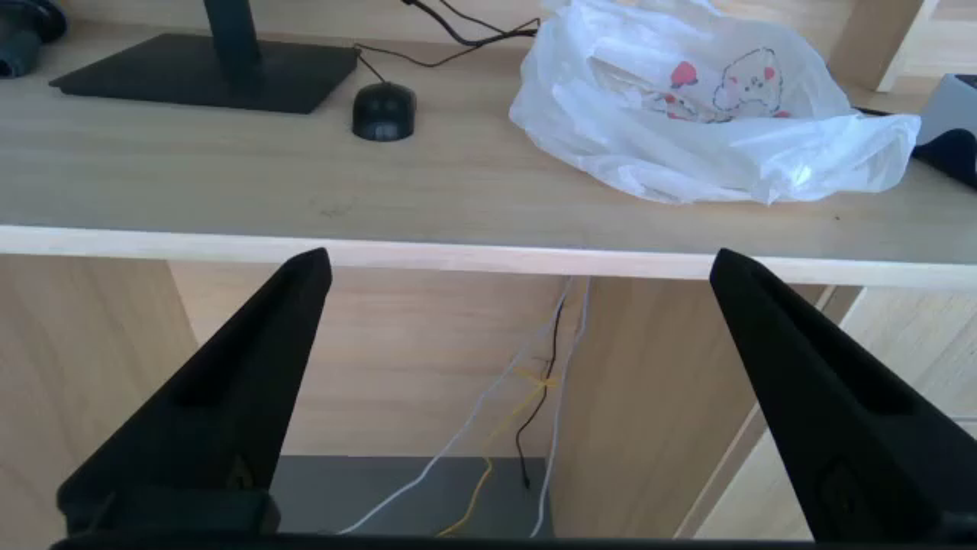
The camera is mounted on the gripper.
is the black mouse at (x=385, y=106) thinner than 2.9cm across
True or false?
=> false
